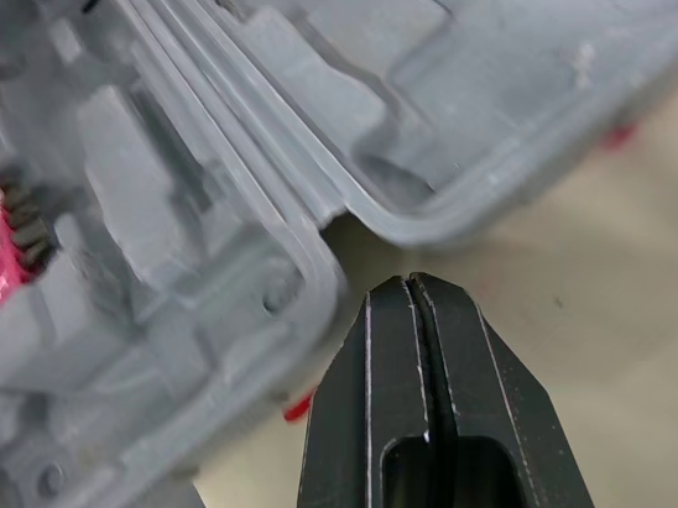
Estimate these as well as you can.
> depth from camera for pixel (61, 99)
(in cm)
16.2 centimetres.
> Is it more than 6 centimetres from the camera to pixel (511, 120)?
Yes.
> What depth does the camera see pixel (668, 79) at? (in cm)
8.9 centimetres.
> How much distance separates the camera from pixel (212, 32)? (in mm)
129 millimetres.
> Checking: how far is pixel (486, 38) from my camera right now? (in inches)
4.4 inches.
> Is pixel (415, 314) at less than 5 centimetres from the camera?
No.
